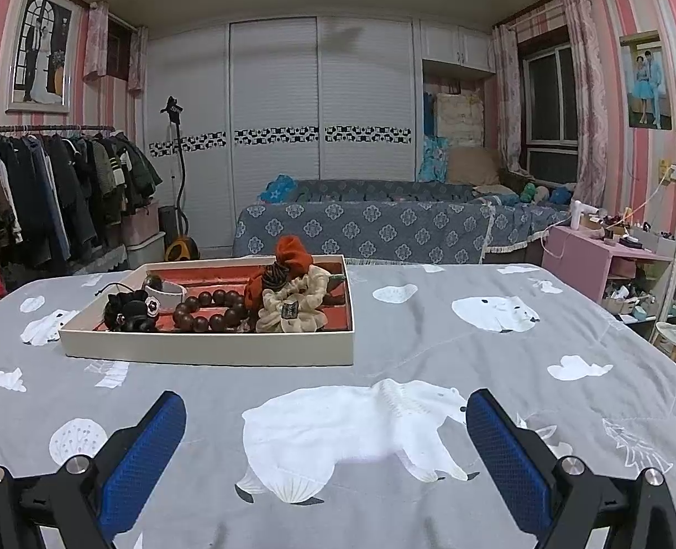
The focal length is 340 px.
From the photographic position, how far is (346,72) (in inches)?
121.91

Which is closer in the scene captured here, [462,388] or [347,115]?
[462,388]

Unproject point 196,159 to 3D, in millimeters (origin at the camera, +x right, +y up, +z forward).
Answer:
(-1482, 1242, 3271)

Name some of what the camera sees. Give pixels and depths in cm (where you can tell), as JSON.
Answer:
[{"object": "dark wooden bead bracelet", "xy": [207, 312]}, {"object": "cream scrunchie", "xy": [293, 309], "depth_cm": 31.9}, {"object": "pink dresser", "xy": [616, 262]}, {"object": "grey cover", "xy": [378, 500], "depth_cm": 16.1}, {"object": "orange scrunchie", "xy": [287, 262], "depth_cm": 35.9}, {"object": "white tray", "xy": [213, 348], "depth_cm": 28.8}]

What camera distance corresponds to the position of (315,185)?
10.580 feet

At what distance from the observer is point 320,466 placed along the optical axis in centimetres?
18.8

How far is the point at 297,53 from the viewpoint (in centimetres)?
298.9

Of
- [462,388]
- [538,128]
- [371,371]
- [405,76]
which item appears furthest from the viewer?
[405,76]

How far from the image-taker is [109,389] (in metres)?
0.249

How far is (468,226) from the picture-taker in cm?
163.4

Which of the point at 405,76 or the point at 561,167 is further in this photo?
the point at 405,76

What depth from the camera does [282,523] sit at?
14.6 centimetres

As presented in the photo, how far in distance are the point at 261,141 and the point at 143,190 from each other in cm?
142.1

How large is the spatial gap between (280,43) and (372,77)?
102.3cm

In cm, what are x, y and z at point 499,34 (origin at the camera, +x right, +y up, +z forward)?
(170.6, 253.2, 260.8)

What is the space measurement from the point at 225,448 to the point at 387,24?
3.947 metres

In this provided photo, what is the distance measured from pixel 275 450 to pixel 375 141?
3530 millimetres

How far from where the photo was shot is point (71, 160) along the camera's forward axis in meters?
1.449
